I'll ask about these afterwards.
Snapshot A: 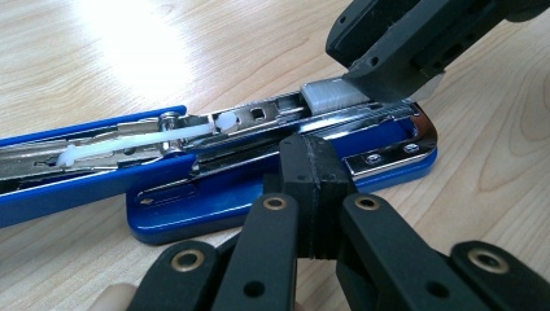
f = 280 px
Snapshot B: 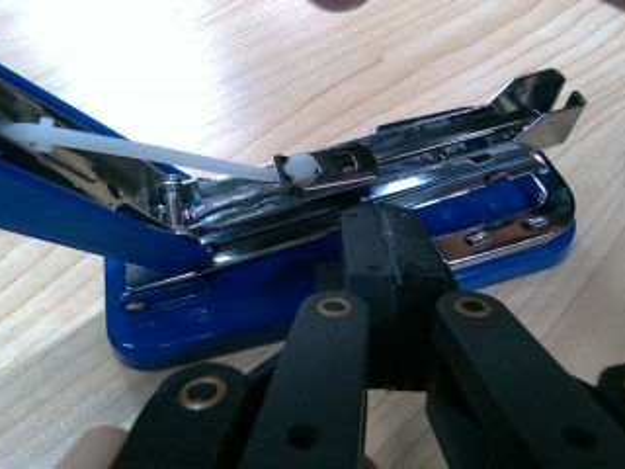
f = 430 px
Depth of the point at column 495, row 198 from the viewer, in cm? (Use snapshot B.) 11.7 centimetres
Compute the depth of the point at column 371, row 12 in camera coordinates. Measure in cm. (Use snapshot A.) 9.8 centimetres
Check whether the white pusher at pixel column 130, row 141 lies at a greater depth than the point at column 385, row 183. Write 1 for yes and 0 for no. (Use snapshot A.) 0
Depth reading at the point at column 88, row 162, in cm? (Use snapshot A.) 9.0 centimetres
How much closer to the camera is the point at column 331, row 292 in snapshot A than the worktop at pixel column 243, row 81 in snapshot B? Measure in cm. 7.7 centimetres
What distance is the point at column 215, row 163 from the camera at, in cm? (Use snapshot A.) 10.4 centimetres
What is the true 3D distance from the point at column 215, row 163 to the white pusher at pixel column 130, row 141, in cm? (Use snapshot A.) 3.0 centimetres
